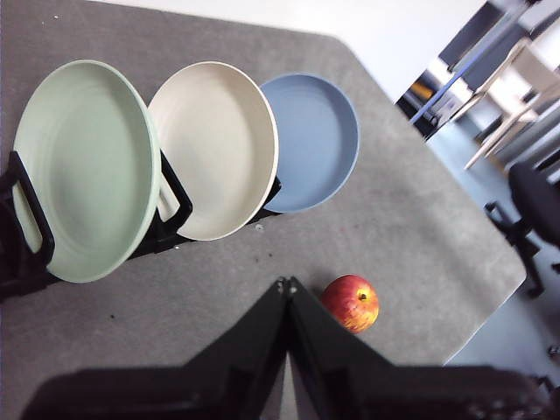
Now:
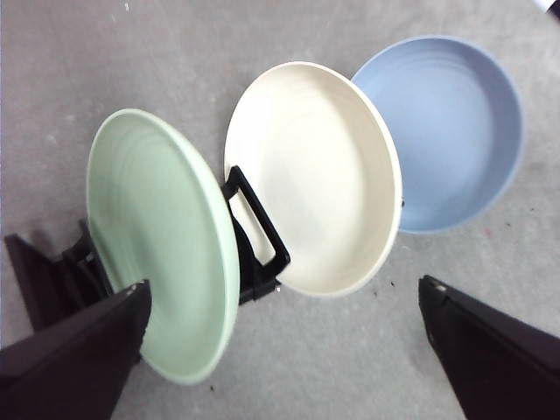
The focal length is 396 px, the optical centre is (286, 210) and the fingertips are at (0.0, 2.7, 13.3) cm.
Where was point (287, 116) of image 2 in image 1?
[197, 105]
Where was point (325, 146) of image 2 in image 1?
[226, 127]
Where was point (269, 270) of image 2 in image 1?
[172, 223]
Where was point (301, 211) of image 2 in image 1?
[202, 179]
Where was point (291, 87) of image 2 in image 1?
[202, 83]
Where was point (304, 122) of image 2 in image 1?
[210, 110]
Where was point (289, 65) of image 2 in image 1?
[202, 63]
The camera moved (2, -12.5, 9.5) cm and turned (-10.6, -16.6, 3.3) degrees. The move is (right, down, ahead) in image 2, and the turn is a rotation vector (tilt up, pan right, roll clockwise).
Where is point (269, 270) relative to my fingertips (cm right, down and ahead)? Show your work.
In image 1: (172, 223)
Lens distortion: small
Corrected for the turn = (172, 223) rotated by (10.6, 16.6, -3.3) degrees = (288, 153)
Disparity in y = 153 - 270 = -117 px
Pixels from centre = 153 - 210 = -57 px
Depth = (focal length * move down - pixels from centre * move ahead) / disparity = (396 * (-12.5) - (-57) * 9.5) / (-117) = (-4950 - (-541.5)) / (-117) = -4408.5 / (-117) = 37.7 cm
Right of the camera = (x - centre x) * depth / focal length = (269 - 286) * 37.7 / 396 = -1.6 cm
Down from the camera = (y - centre y) * depth / focal length = (270 - 210) * 37.7 / 396 = 5.7 cm
Offset = (right, down, depth) - fingertips = (-1.6, 5.7, 37.7) - (0.0, 2.7, 13.3) = (-1.6, 3.0, 24.4) cm
Would the fingertips close on that exact spot? no
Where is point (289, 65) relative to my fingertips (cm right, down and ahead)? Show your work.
In image 1: (202, 63)
Lens distortion: small
Corrected for the turn = (202, 63) rotated by (10.6, 16.6, -3.3) degrees = (305, -21)
Disparity in y = -21 - 65 = -86 px
Pixels from centre = -21 - 210 = -231 px
Depth = (focal length * move down - pixels from centre * move ahead) / disparity = (396 * (-12.5) - (-231) * 9.5) / (-86) = (-4950 - (-2194.5)) / (-86) = -2755.5 / (-86) = 32.0 cm
Right of the camera = (x - centre x) * depth / focal length = (289 - 286) * 32.0 / 396 = 0.2 cm
Down from the camera = (y - centre y) * depth / focal length = (65 - 210) * 32.0 / 396 = -11.7 cm
Offset = (right, down, depth) - fingertips = (0.2, -11.7, 32.0) - (0.0, 2.7, 13.3) = (0.2, -14.4, 18.7) cm
Would the fingertips close on that exact spot? no
